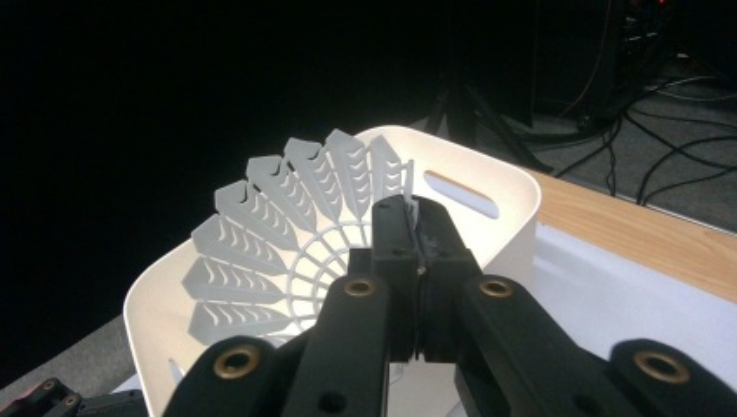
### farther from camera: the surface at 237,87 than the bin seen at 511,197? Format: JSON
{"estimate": true}

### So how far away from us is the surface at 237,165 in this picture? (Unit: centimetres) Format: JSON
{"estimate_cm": 125.0}

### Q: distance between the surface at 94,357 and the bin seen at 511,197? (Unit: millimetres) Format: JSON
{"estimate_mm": 1542}

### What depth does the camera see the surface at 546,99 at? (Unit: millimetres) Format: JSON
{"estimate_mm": 1420}

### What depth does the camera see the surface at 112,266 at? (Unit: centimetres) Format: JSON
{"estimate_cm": 115.2}

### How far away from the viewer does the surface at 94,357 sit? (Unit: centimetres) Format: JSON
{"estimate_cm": 128.6}

